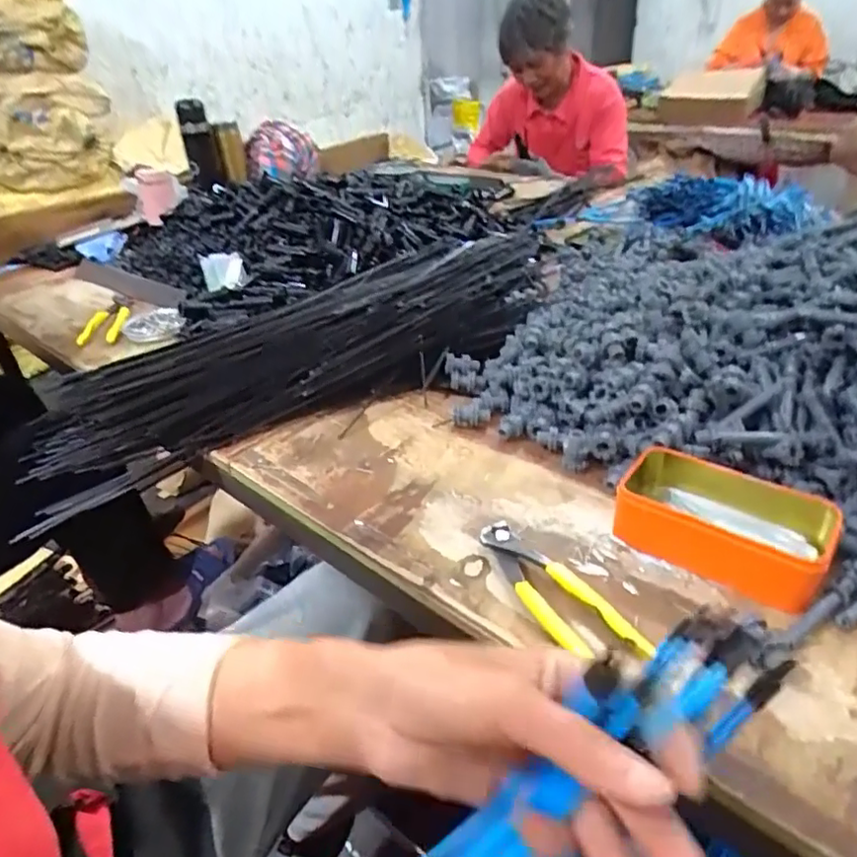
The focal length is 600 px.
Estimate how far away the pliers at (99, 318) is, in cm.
92.5
